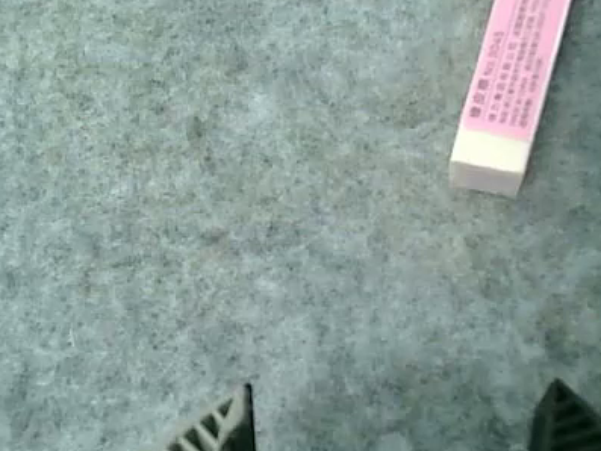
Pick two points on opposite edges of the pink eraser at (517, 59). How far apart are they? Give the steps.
Actual size ≈ 1.5 cm
Edge pixels: (480, 49), (553, 69)
Size in the image = √((553 - 480)² + (69 - 49)²) = 76 px
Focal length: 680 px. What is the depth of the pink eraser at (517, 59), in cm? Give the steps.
Distance = focal length · actual size / size in the image = 680 · 1.5 / 76 = 13.4 cm
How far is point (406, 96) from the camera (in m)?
0.153
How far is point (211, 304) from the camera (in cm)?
15.3
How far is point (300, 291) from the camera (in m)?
0.149
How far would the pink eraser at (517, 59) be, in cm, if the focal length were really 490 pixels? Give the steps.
Distance = focal length · actual size / size in the image = 490 · 1.5 / 76 = 9.7 cm
